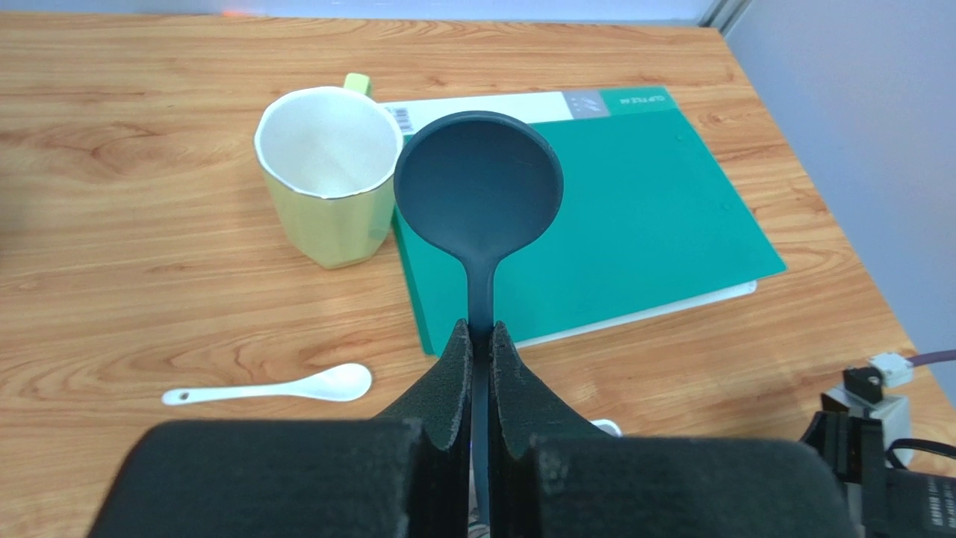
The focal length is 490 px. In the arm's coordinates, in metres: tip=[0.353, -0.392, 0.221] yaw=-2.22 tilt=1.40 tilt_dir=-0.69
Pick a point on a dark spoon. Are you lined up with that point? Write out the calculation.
Dark spoon: pixel (478, 185)
Going straight down, the gripper lands at: (482, 335)
Gap right in the image ≈ -0.011 m
Gap up in the image ≈ 0.024 m
Image right, in the arm's axes = (cos(yaw), sin(yaw)) = (cos(-2.22), sin(-2.22)) = (-0.605, -0.797)
Image up, in the arm's axes = (-sin(yaw), cos(yaw)) = (0.797, -0.605)
Move = gap right × image right + gap up × image up = -0.011 × (-0.605, -0.797) + 0.024 × (0.797, -0.605) = (0.026, -0.006) m
New position = tip + move = (0.353, -0.392) + (0.026, -0.006) = (0.379, -0.398) m
Length of the move = √(0.026² + (-0.006)²) = 0.027 m
Lined up (within 0.02 m)? 0.027 ≥ 0.02, so no
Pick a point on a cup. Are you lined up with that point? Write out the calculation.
Cup: pixel (320, 174)
Going straight down, the gripper lands at: (482, 335)
Gap right in the image ≈ -0.088 m
Gap up in the image ≈ 0.177 m
Image right, in the arm's axes = (cos(yaw), sin(yaw)) = (cos(-2.22), sin(-2.22)) = (-0.605, -0.797)
Image up, in the arm's axes = (-sin(yaw), cos(yaw)) = (0.797, -0.605)
Move = gap right × image right + gap up × image up = -0.088 × (-0.605, -0.797) + 0.177 × (0.797, -0.605) = (0.194, -0.037) m
New position = tip + move = (0.353, -0.392) + (0.194, -0.037) = (0.547, -0.429) m
Length of the move = √(0.194² + (-0.037)²) = 0.197 m
Lined up (within 0.02 m)? 0.197 ≥ 0.02, so no
